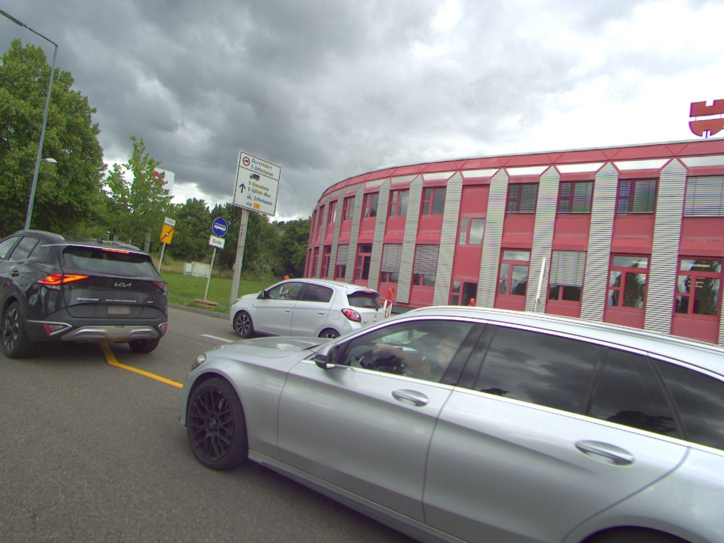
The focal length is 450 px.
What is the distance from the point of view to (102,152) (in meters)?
30.0

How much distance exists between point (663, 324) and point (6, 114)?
105 feet

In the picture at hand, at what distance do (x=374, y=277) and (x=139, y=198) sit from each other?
11.7 metres

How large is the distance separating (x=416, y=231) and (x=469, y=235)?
9.15 ft

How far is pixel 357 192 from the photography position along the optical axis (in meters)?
26.1

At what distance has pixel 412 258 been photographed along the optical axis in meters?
22.3

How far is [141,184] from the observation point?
1904 cm

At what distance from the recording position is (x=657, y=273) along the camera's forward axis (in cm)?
1619

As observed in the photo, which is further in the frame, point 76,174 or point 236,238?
point 236,238

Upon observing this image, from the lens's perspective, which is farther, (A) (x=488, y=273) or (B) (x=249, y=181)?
(A) (x=488, y=273)

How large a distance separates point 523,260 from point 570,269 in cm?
190

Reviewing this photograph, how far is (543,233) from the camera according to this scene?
1871 cm

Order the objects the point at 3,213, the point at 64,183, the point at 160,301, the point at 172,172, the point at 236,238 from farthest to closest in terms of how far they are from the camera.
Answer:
the point at 236,238 > the point at 172,172 > the point at 64,183 > the point at 3,213 > the point at 160,301

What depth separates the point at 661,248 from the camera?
16.3 m

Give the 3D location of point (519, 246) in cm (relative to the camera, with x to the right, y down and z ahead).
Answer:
(677, -102, 1923)

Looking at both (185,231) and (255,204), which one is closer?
(255,204)

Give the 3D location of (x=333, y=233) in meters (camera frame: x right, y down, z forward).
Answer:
(-1.77, -2.29, 28.22)

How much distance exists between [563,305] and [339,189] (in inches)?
619

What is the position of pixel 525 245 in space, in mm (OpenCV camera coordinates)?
(6973, -1046, 19083)

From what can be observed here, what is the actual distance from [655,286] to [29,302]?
18200mm

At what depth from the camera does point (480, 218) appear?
20527 mm

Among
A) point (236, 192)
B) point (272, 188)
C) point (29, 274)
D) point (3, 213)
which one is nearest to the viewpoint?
point (29, 274)

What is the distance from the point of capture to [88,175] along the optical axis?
92.4ft
